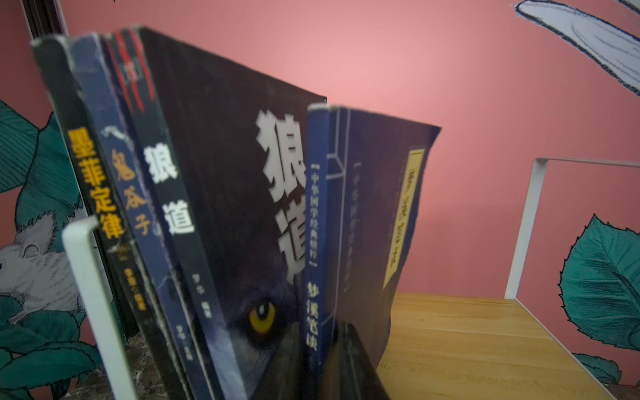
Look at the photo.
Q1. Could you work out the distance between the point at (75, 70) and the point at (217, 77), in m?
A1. It comes to 0.043 m.

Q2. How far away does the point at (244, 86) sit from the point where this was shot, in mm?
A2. Depth: 107 mm.

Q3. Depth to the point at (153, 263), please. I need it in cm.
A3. 8.5 cm.

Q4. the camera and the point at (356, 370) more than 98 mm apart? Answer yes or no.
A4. No

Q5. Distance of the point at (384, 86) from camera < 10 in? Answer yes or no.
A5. No

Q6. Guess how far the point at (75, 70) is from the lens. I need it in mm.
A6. The point at (75, 70) sits about 73 mm away.

